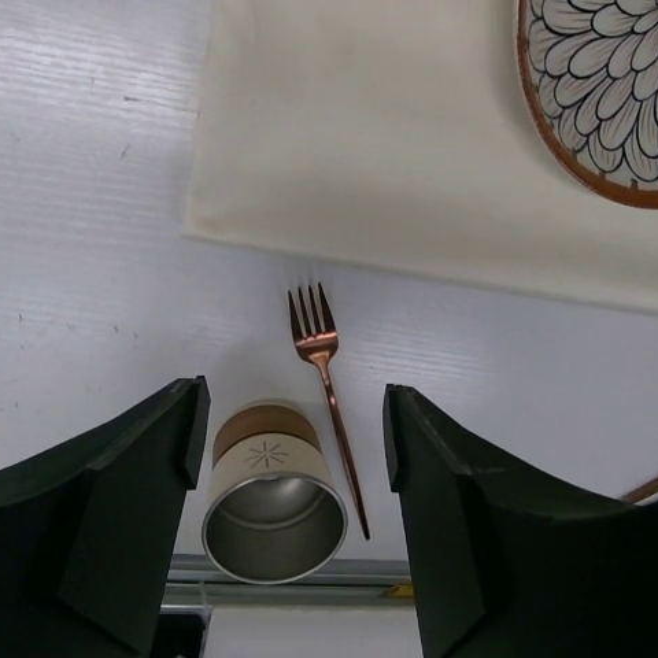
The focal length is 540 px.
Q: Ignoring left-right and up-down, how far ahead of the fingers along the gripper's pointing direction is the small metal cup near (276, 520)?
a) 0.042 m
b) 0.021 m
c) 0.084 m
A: a)
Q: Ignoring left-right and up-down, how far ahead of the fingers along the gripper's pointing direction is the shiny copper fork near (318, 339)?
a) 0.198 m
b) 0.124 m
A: b)
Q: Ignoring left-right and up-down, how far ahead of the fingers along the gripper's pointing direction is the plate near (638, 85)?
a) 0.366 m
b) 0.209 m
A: b)
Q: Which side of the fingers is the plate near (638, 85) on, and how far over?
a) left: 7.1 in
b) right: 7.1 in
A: b)
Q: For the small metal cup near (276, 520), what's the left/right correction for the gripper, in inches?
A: Left: 0.7 in
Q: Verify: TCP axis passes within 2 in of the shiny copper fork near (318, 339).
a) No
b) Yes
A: a)
